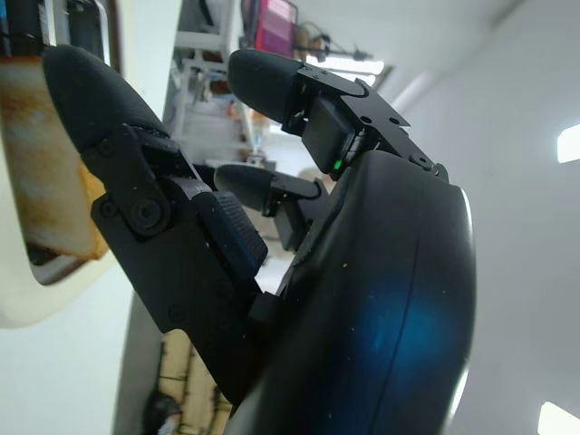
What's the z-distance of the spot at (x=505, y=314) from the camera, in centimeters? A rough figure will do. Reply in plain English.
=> The distance from the camera to the spot at (x=505, y=314) is 205 cm.
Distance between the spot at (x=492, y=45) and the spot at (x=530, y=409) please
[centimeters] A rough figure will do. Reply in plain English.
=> The Euclidean distance from the spot at (x=492, y=45) to the spot at (x=530, y=409) measures 296 cm.
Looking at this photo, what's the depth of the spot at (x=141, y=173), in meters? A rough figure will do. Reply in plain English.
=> In camera coordinates, the spot at (x=141, y=173) has a depth of 0.07 m.
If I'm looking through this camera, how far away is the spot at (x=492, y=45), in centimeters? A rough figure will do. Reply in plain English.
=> The spot at (x=492, y=45) is at a depth of 243 cm.
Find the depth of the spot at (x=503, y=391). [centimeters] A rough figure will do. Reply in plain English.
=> Relative to the camera, the spot at (x=503, y=391) sits at a depth of 197 cm.
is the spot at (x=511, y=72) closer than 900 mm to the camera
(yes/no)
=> No
